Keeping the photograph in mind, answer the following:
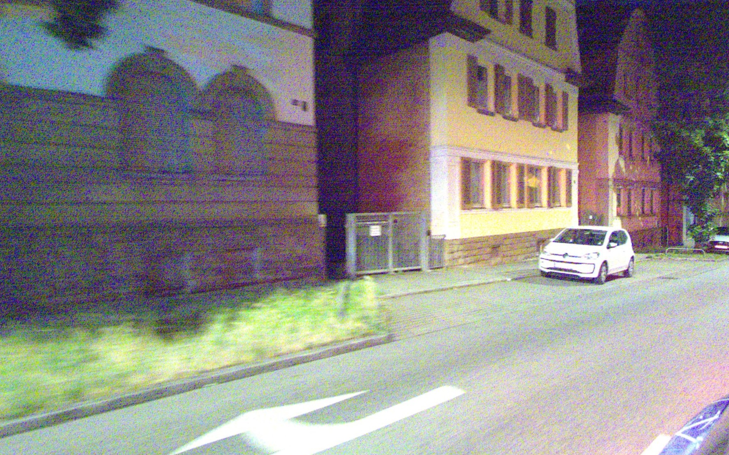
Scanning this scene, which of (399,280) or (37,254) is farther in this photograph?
(399,280)

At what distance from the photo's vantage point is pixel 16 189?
581cm

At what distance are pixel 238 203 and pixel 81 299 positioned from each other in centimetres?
301

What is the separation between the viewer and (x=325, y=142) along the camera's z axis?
55.2 feet

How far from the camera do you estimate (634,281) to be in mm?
12006

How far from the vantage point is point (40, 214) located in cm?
603

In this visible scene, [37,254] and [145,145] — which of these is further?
[145,145]

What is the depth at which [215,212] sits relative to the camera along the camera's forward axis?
7813 mm

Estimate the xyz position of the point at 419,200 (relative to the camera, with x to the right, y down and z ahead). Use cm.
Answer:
(170, -81, 1357)

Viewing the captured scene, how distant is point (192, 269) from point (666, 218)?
35.9m

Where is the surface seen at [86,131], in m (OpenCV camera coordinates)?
(-4.26, -1.42, 6.38)

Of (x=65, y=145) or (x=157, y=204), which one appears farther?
(x=157, y=204)

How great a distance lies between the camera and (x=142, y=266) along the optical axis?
22.8ft

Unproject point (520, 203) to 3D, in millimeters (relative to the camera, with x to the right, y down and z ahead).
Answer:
(5491, -814, 15508)

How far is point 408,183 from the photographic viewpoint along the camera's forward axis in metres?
13.8

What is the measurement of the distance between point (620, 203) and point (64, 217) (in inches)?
953

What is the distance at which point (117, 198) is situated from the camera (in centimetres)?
671

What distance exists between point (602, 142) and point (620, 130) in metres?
1.30

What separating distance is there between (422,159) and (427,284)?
495cm

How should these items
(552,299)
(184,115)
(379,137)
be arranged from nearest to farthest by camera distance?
(184,115), (552,299), (379,137)

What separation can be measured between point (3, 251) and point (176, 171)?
2.65 metres

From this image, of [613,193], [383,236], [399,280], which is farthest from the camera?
[613,193]

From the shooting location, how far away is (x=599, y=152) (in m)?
22.0
